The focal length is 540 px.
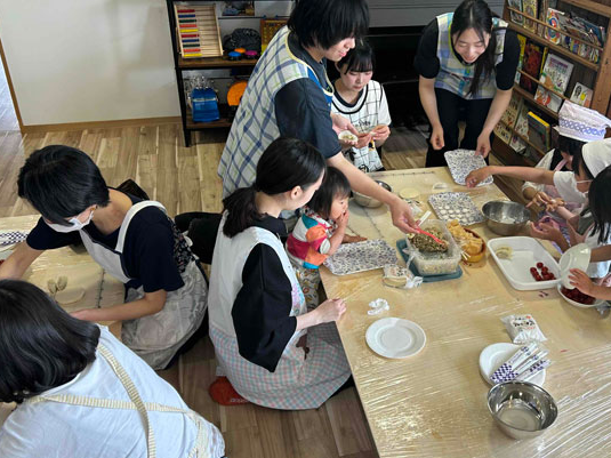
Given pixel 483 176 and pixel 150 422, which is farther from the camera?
pixel 483 176

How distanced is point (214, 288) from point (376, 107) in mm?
1364

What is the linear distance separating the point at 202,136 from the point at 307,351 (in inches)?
110

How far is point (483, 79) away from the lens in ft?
8.60

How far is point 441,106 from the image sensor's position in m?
2.80

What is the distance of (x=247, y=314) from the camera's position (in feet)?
5.01

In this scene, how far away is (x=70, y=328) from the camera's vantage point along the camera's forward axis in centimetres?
105

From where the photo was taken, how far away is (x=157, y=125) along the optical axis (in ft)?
14.5

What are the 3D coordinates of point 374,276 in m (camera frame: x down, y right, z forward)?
(0.16, 0.22, 1.73)

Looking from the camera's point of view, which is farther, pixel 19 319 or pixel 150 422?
pixel 150 422

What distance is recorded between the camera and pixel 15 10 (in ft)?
12.6

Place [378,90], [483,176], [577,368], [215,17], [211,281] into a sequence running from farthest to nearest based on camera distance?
[215,17] → [378,90] → [483,176] → [211,281] → [577,368]

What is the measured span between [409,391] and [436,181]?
45.4 inches

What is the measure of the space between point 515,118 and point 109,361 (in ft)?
10.7

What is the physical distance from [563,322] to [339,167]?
0.86 metres

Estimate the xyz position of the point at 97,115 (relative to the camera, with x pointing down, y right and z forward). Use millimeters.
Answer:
(-899, -1651, 4321)

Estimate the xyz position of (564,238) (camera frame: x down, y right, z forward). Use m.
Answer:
(0.03, 0.95, 1.94)

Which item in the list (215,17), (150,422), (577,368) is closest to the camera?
(150,422)

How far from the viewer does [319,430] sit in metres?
1.92

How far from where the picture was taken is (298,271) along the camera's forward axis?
195 cm

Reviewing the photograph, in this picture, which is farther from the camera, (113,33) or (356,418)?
(113,33)

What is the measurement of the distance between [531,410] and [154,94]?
3766mm

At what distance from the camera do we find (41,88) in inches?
163
